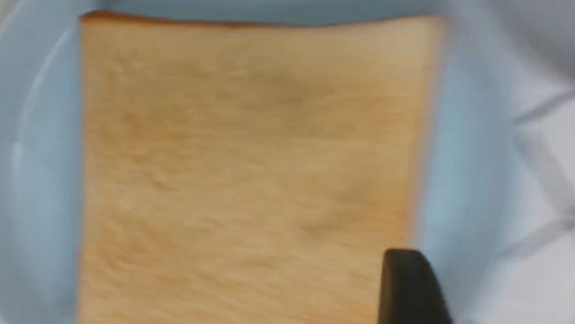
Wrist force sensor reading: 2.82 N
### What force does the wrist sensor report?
The wrist sensor reports a force of 2.82 N.

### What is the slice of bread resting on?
The slice of bread is resting on a light blue plate.

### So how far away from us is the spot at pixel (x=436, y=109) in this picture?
21.9 cm

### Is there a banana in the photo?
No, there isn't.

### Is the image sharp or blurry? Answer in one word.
Blurry

